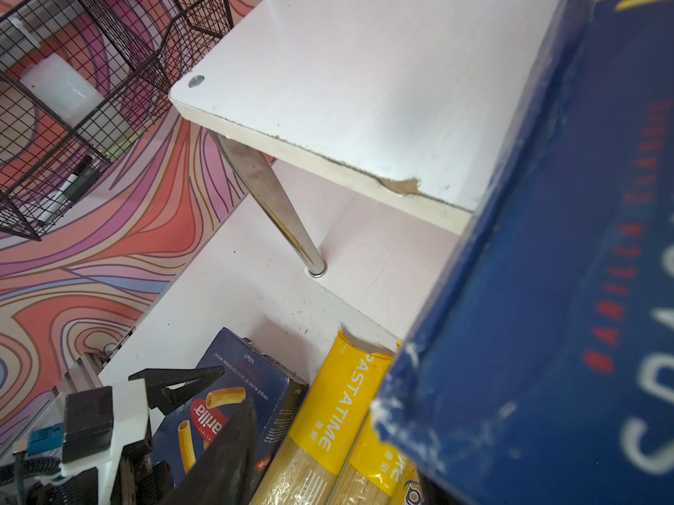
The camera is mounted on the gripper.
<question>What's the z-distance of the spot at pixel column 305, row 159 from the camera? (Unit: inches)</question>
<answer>~5.5 in</answer>
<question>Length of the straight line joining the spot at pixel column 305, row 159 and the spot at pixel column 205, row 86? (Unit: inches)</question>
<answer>~4.2 in</answer>
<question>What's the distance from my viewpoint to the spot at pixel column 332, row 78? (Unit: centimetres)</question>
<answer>~15.5 cm</answer>
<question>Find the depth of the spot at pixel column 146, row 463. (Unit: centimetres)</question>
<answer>~25.4 cm</answer>
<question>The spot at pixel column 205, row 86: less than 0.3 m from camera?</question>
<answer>yes</answer>
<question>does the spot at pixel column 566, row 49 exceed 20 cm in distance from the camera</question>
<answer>no</answer>
